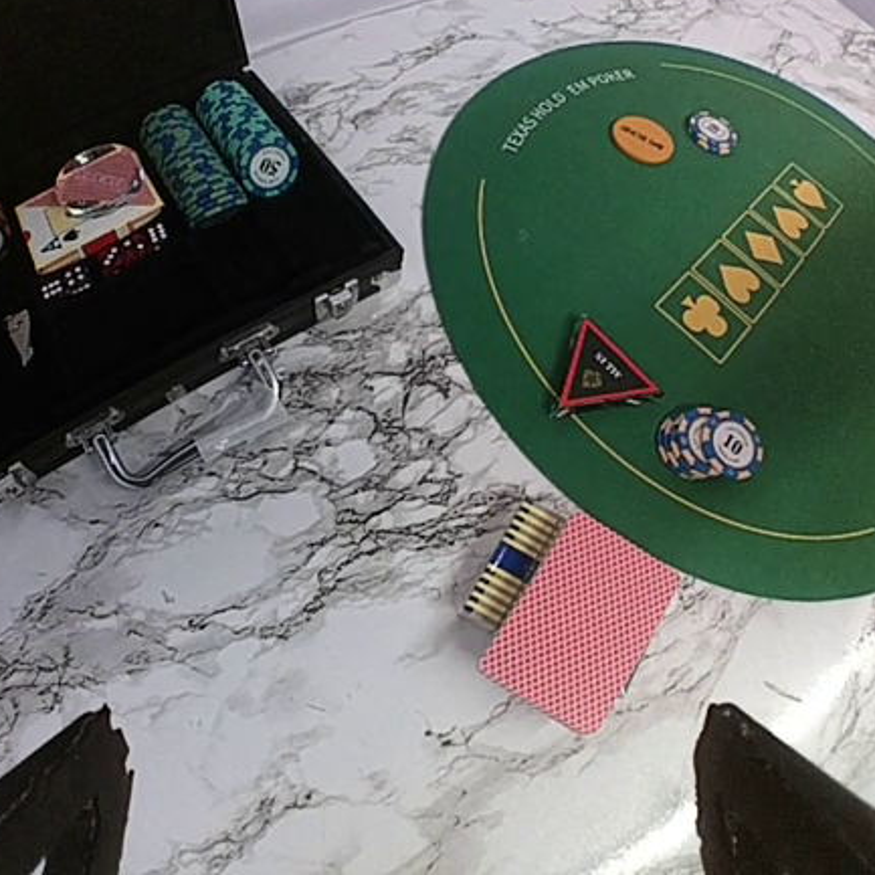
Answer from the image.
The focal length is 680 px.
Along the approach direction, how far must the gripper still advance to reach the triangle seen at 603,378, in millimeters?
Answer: 281
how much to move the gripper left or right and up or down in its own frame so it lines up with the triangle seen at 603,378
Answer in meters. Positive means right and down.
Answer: (+0.111, +0.055)
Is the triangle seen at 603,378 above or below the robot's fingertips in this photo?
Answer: above
